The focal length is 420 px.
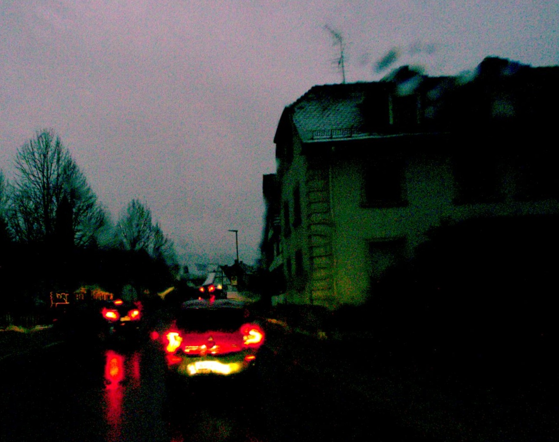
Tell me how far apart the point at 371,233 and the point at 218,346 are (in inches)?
400

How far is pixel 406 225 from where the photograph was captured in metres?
15.6

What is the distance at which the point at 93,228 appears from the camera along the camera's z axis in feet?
80.0

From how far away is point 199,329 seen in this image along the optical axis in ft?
20.4

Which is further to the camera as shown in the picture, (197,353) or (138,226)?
(138,226)

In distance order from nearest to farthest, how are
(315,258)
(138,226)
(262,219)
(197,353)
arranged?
(197,353), (315,258), (262,219), (138,226)

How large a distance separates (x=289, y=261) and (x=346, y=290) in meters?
5.98

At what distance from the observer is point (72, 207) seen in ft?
82.9

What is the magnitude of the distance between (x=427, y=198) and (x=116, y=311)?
11175 mm

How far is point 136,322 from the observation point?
13.5 meters

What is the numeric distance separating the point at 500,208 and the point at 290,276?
8.58m

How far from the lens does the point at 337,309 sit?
12742mm

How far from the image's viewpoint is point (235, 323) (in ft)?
20.8

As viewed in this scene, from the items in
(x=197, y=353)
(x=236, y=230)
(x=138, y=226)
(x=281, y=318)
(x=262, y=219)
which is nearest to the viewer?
(x=197, y=353)

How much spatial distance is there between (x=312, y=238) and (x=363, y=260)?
1.84m

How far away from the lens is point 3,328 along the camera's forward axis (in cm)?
1681

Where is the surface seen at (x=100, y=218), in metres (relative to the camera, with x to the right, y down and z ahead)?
(-11.17, -0.30, 25.21)

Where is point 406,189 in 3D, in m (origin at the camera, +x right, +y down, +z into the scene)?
(4.17, -0.96, 15.78)

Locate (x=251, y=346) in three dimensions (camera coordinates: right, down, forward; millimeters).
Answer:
(-419, 1890, 6311)

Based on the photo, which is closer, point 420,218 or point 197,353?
point 197,353

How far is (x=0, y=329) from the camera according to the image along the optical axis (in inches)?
663

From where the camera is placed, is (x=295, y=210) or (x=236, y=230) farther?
(x=295, y=210)

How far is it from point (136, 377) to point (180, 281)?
206 feet
